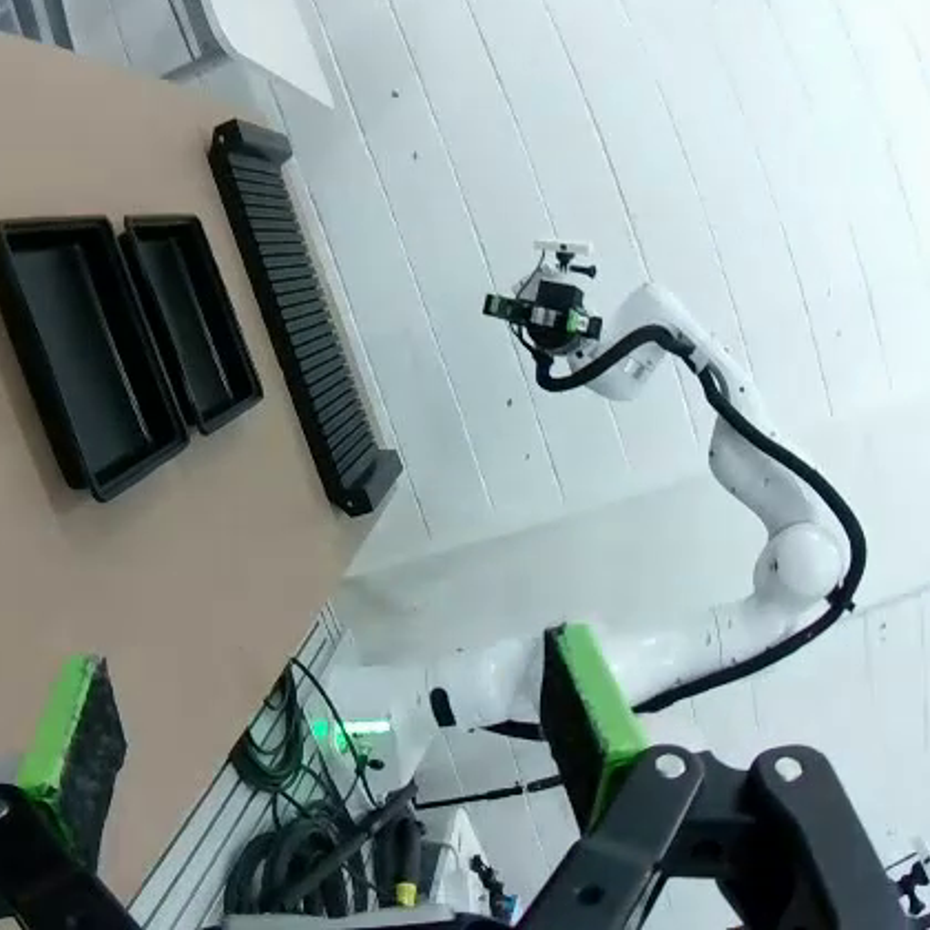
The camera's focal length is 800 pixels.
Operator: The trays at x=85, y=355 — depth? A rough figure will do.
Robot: Depth: 55 cm.
